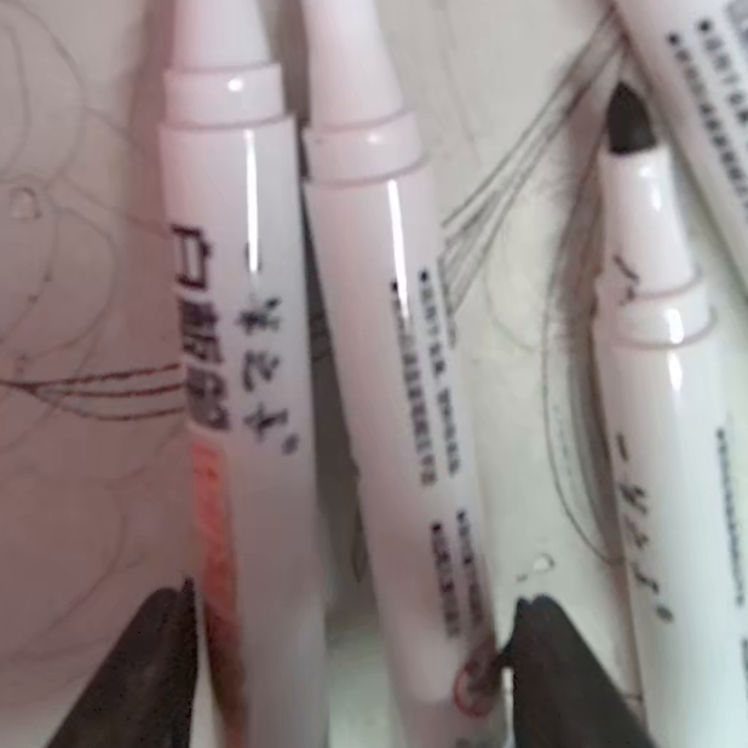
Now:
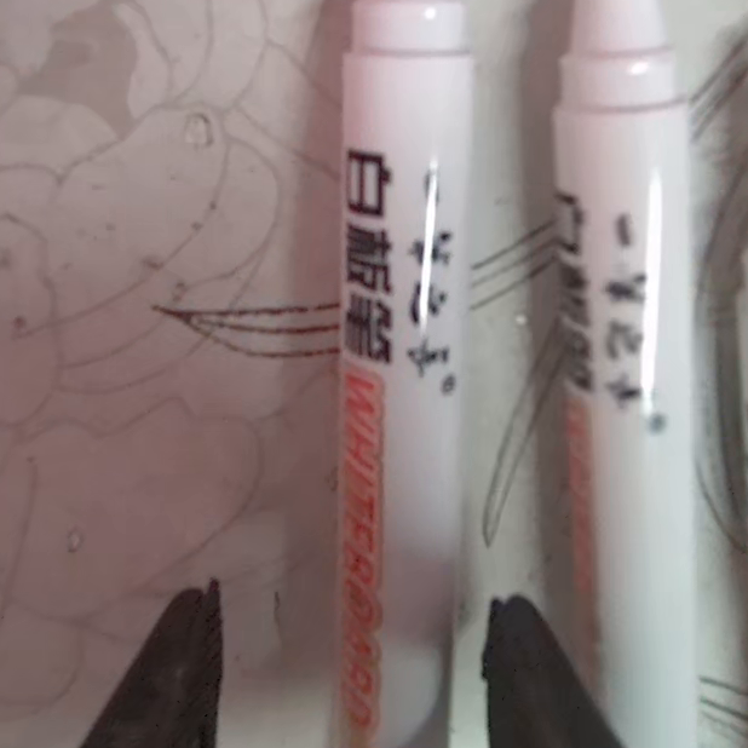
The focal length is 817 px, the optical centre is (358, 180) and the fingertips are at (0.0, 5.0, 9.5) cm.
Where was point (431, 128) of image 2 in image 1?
[245, 200]
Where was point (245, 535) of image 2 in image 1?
[116, 592]
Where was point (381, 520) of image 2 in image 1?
[234, 581]
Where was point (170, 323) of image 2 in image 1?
[16, 396]
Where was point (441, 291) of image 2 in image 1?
[272, 356]
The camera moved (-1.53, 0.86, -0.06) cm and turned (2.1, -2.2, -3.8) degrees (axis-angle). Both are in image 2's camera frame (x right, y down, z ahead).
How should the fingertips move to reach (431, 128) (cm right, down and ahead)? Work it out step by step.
Match in image 1: (245, 200)
Lens distortion: small
With the camera's turn undone = (245, 200) rotated by (-2.1, 2.2, 3.8) degrees = (275, 223)
Parallax in x = 275 - 431 = -156 px
Pixels from centre = 275 - 358 = -83 px
Depth = (focal length · move right - pixels from centre · move ahead) / parallax = (817 · (-1.53) - (-83) · (-0.06)) / (-156) = (-1250.01 - 4.98) / (-156) = -1254.99 / (-156) = 8.0 cm
Right of the camera = (x - centre x) · depth / focal length = (431 - 358) · 8.0 / 817 = 0.7 cm
Down from the camera = (y - centre y) · depth / focal length = (128 - 180) · 8.0 / 817 = -0.5 cm
From the fingertips = (right, down, depth) - fingertips = (0.7, -0.5, 8.0) - (0.0, 5.0, 9.5) = (0.7, -5.5, -1.5) cm
Between the fingers? no
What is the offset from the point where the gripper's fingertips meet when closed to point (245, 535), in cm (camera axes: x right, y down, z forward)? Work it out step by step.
Match in image 1: (116, 592)
Lens distortion: small
With the camera's turn undone = (116, 592) rotated by (-2.1, 2.2, 3.8) degrees = (118, 609)
Parallax in x = 118 - 245 = -127 px
Pixels from centre = 118 - 358 = -240 px
Depth = (focal length · move right - pixels from centre · move ahead) / parallax = (817 · (-1.53) - (-240) · (-0.06)) / (-127) = (-1250.01 - 14.4) / (-127) = -1264.41 / (-127) = 10.0 cm
Right of the camera ≈ -1.4 cm
Down from the camera ≈ 4.0 cm
From the fingertips = (right, down, depth) - fingertips = (-1.4, 4.0, 10.0) - (0.0, 5.0, 9.5) = (-1.4, -1.0, 0.5) cm
Between the fingers? maybe
